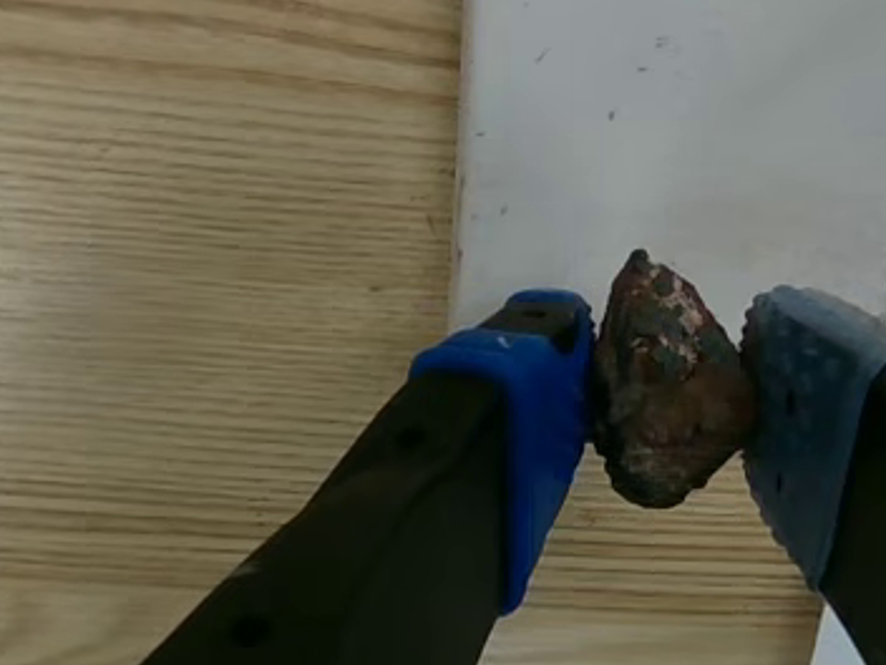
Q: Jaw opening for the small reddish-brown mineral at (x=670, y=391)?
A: 0.021 meters.
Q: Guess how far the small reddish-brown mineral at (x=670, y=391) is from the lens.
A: 0.127 meters.
